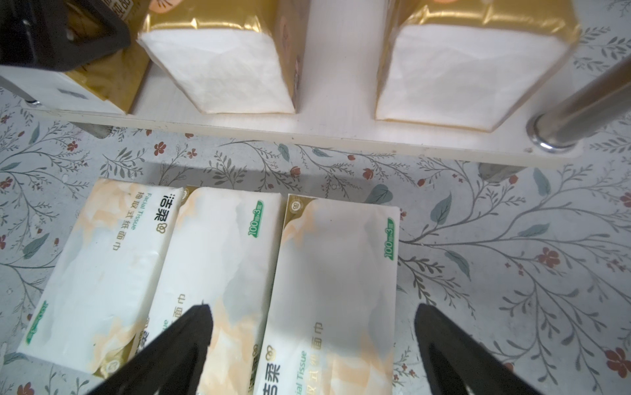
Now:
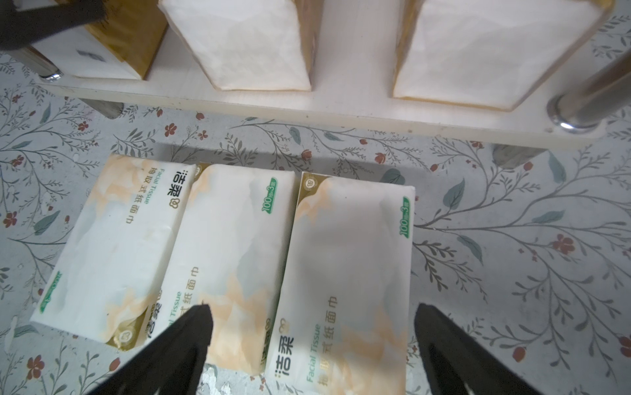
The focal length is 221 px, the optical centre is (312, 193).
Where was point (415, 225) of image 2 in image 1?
[402, 243]
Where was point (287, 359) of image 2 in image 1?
[274, 387]
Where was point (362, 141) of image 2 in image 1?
[350, 157]
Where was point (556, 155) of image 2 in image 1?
[540, 168]
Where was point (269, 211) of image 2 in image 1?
[255, 235]
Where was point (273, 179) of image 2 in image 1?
[259, 202]
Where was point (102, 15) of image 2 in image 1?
moved
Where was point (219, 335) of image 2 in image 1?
[207, 364]
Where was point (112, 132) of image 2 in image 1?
[101, 152]
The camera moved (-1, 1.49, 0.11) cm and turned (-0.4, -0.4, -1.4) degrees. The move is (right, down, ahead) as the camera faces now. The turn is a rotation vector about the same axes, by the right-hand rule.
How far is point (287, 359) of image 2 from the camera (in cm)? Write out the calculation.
Same point in image 1: (274, 387)
Lens distortion: small, but non-square pixels can throw off triangulation
Estimated depth ≈ 13.8 cm
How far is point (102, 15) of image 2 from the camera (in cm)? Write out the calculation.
Same point in image 1: it moved, so can't triangulate
Estimated depth ≈ 16.2 cm
